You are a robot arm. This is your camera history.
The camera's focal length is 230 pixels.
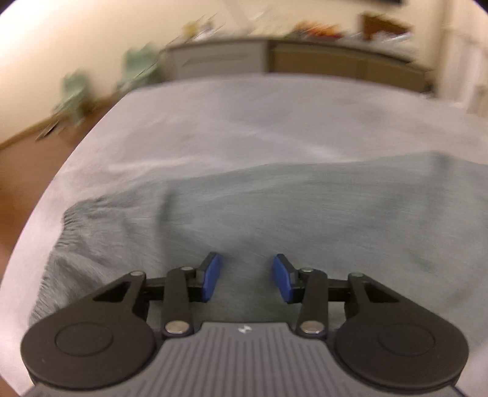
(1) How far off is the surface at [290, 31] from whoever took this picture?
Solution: 107.4 centimeters
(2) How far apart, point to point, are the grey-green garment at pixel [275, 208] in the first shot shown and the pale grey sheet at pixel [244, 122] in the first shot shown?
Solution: 21.7 centimeters
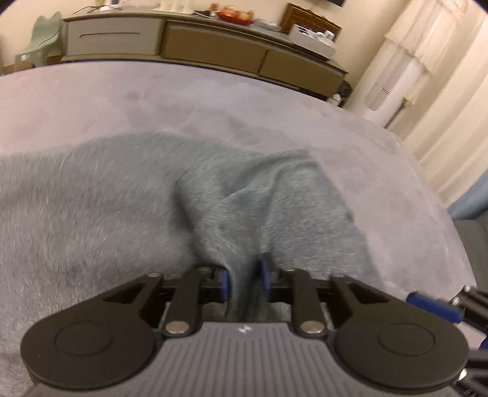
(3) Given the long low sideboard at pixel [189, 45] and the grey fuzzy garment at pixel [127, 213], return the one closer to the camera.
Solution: the grey fuzzy garment
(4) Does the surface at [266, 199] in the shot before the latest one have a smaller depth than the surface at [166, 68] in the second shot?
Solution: yes
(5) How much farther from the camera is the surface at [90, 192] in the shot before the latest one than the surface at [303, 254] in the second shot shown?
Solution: 10.9 centimeters
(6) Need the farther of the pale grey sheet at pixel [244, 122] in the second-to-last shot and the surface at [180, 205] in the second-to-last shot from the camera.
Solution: the pale grey sheet at pixel [244, 122] in the second-to-last shot
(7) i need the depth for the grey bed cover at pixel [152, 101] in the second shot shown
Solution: 26.9 centimeters
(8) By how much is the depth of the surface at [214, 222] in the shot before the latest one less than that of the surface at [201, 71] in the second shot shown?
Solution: 19.8 centimeters
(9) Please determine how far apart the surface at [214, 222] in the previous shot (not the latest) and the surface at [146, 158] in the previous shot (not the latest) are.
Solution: 19.3 centimeters
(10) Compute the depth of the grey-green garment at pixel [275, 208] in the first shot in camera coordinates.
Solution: 17.3 centimeters
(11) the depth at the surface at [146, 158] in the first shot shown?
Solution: 29.9 centimeters
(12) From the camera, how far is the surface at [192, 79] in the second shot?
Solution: 33.6 centimeters
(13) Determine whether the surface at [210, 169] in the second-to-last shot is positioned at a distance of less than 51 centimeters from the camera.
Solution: yes
